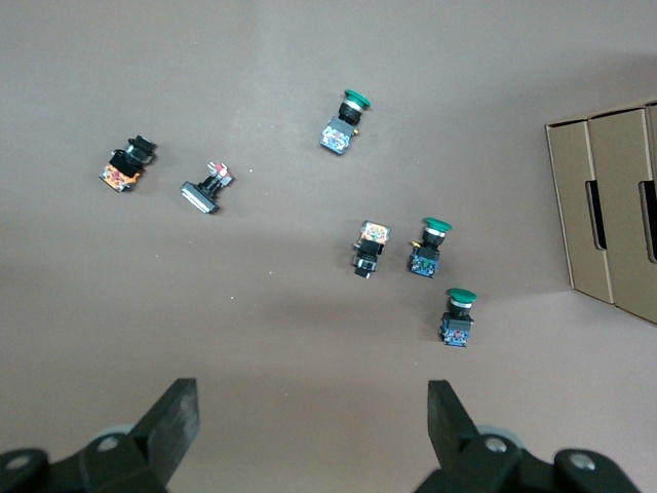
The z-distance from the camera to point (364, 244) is 21.3 in.
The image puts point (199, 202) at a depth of 20.5 in.
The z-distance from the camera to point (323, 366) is 23.2 in.
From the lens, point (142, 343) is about 22.7 in away.
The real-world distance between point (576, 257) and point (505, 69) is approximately 10.8 in.
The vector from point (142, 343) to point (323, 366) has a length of 10.6 in.
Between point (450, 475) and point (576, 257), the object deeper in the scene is point (576, 257).
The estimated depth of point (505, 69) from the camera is 20.8 in.
